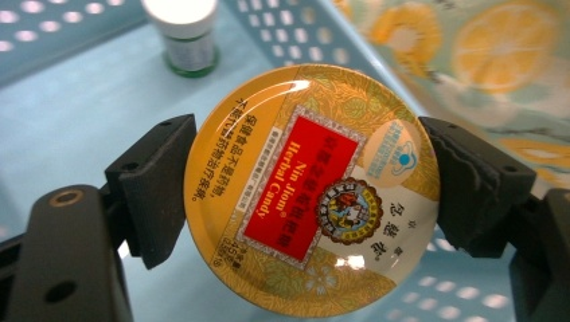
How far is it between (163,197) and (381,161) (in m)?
0.055

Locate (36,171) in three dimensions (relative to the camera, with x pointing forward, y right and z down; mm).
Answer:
(183, -157, 6)

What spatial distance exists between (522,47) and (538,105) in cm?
3.6

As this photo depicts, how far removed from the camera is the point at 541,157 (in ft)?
0.593

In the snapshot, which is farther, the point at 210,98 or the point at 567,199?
the point at 210,98

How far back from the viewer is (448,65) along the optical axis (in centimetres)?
19.1

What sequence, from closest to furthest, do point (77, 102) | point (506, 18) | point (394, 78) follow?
point (394, 78) < point (506, 18) < point (77, 102)

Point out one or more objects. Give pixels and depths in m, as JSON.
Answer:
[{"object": "round yellow candy tin", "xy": [309, 187], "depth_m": 0.073}]

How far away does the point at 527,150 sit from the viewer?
0.602 feet

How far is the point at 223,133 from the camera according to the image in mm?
73

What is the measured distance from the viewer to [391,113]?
73mm

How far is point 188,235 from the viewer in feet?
0.603

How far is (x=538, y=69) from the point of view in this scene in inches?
6.64

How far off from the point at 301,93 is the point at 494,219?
5.3 centimetres

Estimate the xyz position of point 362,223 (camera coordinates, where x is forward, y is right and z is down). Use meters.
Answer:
(0.073, 0.019, 0.016)

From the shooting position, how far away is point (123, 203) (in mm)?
67

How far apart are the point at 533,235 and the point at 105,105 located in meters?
0.230

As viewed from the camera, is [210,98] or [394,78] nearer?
[394,78]
